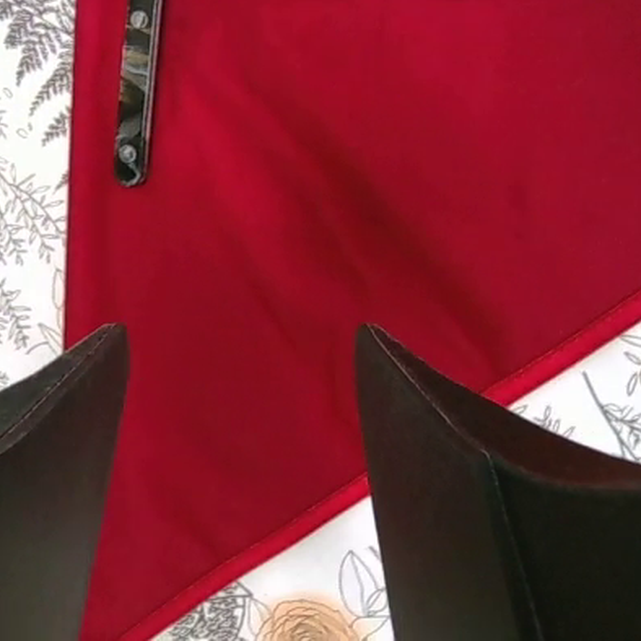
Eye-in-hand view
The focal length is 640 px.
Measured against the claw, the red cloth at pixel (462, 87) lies right.
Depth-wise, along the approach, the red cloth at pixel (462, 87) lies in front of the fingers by 9 centimeters.
